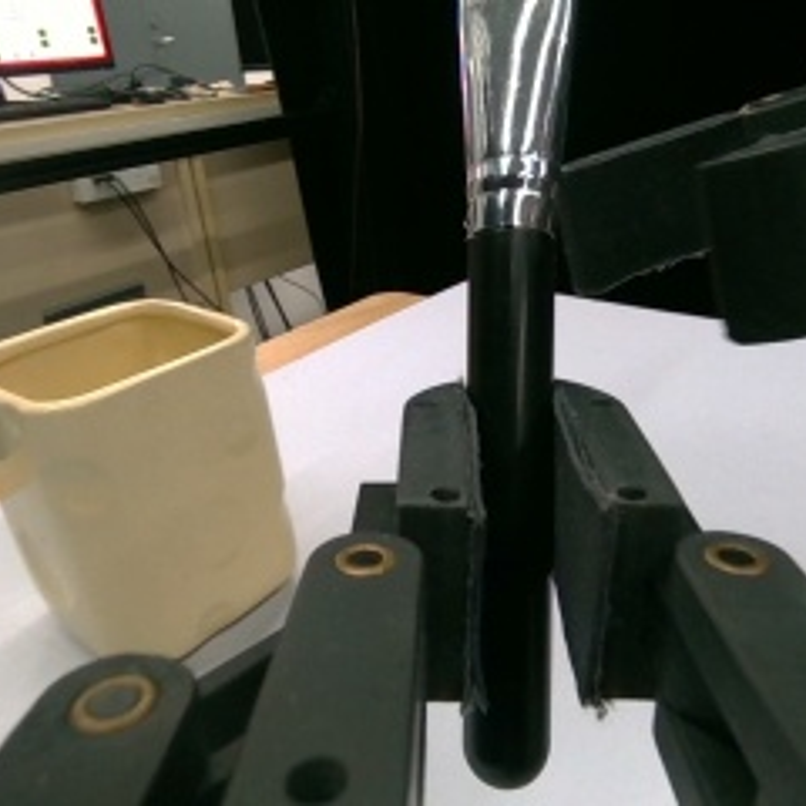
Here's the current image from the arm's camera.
Q: Right or left? Which way must the cup be moved for it to appear horizontally centred in the photo?
[a] left
[b] right
A: b
Q: Does the cup have a width larger than 20 cm?
[a] No
[b] Yes
A: a
